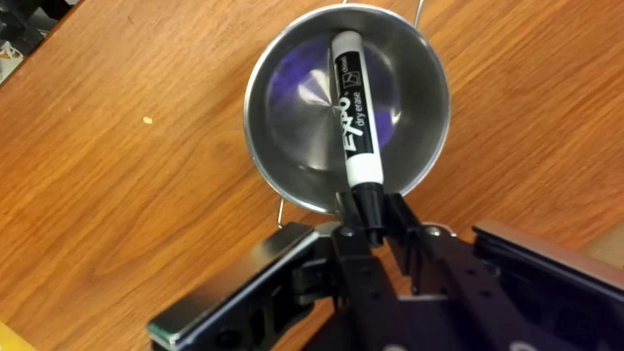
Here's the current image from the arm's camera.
Prompt: distance from the table at pixel (112, 204) to the marker at pixel (357, 104) in centimetres?
Response: approximately 17.6 cm

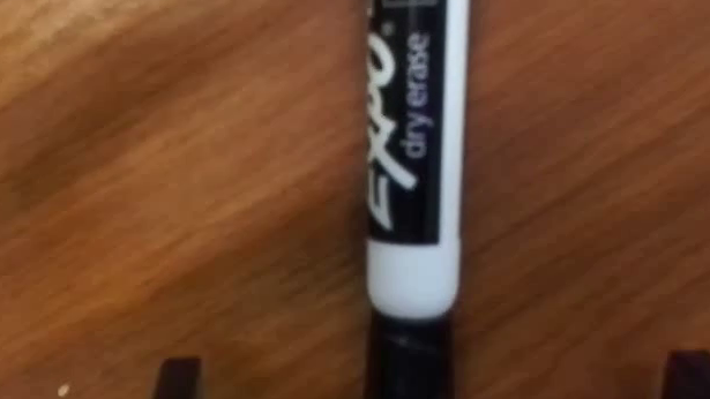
Prompt: distance from the spot at (634, 348) to the marker at pixel (415, 159) in centimetres?
Response: approximately 6.1 cm

